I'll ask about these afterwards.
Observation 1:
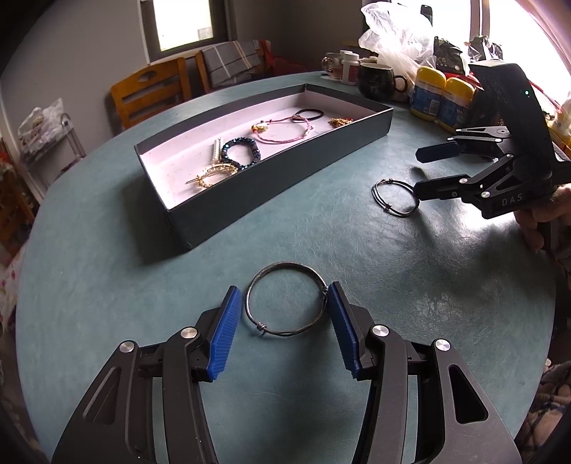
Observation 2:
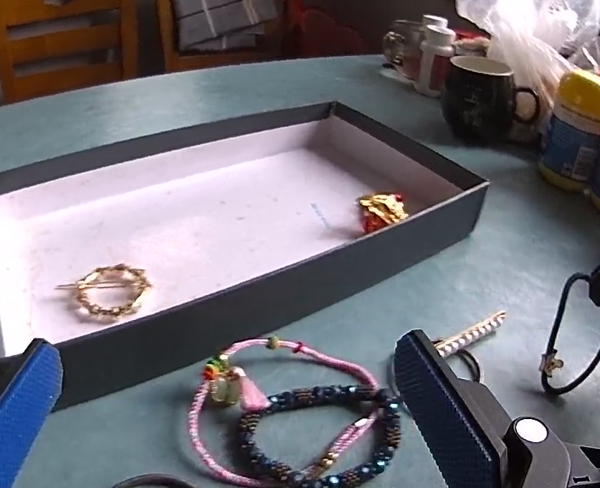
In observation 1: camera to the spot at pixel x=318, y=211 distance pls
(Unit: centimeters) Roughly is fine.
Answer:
17cm.
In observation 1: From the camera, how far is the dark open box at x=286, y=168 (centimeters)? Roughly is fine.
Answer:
17cm.
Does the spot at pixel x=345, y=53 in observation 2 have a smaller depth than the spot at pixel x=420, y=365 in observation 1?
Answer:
No.
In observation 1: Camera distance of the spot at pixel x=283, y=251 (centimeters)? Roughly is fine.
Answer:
15cm.
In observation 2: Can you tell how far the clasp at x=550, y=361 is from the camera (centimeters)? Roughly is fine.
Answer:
19cm.
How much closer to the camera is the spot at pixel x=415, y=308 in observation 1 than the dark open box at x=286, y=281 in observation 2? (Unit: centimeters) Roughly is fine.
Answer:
8cm.
